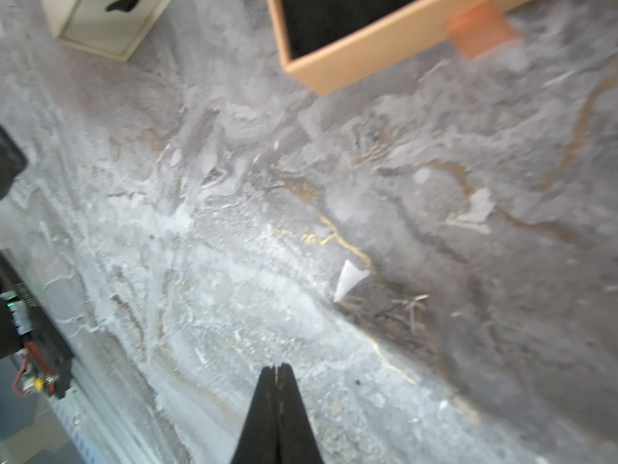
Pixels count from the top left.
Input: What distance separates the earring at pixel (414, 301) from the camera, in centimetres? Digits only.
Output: 10.8
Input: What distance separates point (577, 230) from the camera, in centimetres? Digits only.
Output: 8.7
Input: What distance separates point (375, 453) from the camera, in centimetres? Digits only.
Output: 12.7
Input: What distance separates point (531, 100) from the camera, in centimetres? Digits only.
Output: 8.5
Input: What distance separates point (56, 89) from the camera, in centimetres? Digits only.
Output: 18.8
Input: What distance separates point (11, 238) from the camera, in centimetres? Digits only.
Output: 27.8
